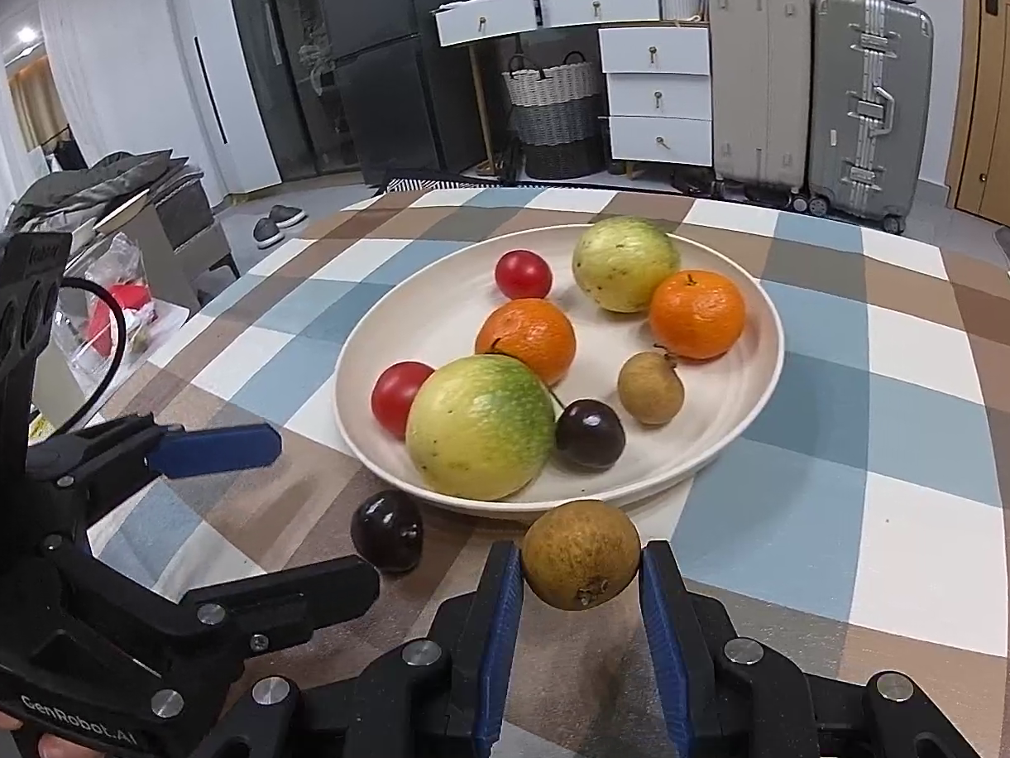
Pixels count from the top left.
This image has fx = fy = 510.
Suppose the picture is spun 180°: on which side of the brown round fruit located at (580, 554) does the dark round fruit located at (387, 524) land, left or right? Return JSON.
Answer:
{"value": "right"}
If the dark round fruit located at (387, 524) were nudged slightly leftward in the image, would it get farther sideways from the brown round fruit located at (580, 554)? Return JSON.
Answer:
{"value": "yes"}
Does the brown round fruit located at (580, 554) fail to be nearer the camera than the small brown fruit located at (648, 381)? Return JSON.
Answer:
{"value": "no"}
